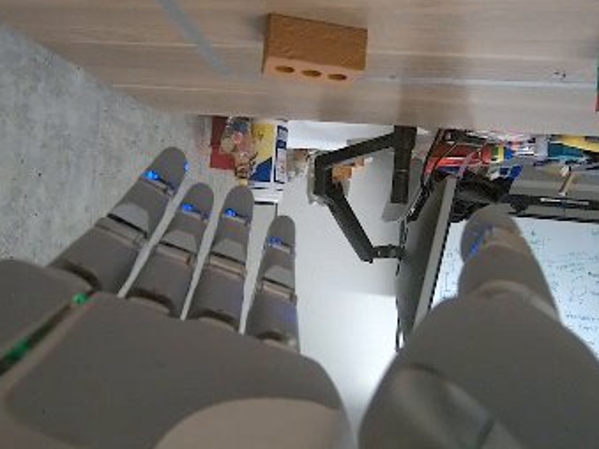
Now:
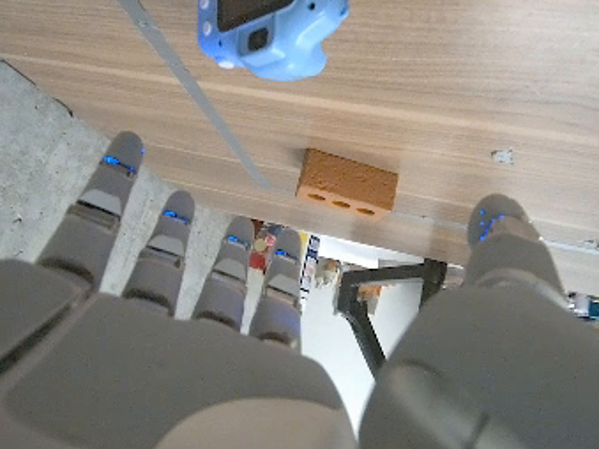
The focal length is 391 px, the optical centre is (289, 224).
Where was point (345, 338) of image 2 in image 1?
[325, 222]
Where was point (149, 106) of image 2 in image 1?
out of view
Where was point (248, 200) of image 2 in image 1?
[208, 94]
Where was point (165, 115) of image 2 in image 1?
out of view
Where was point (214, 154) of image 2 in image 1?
[165, 42]
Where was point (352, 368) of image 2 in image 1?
[332, 251]
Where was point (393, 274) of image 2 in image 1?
[363, 149]
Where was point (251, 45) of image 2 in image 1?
out of view
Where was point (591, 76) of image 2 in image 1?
out of view
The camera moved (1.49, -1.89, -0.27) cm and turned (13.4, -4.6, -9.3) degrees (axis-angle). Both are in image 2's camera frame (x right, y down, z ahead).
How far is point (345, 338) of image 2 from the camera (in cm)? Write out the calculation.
Same point in image 1: (325, 222)
Lens distortion: small, but non-square pixels can throw off triangulation
Depth ≈ 238.6 cm
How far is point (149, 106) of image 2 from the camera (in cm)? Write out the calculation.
Same point in image 1: out of view, so can't triangulate
Depth ≈ 41.5 cm
